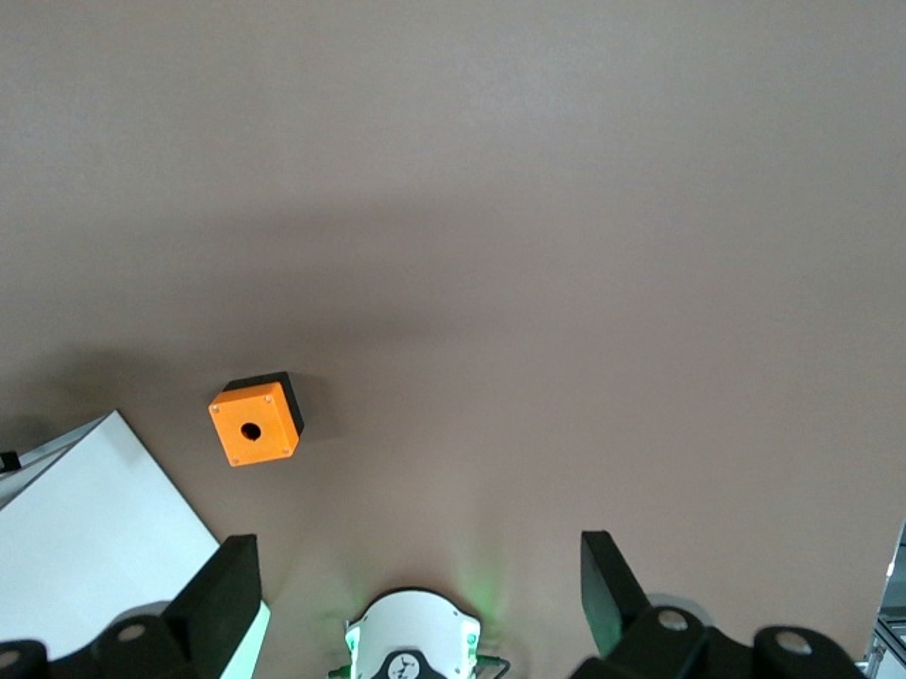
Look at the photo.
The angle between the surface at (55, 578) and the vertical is 4°.
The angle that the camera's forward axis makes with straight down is 21°.
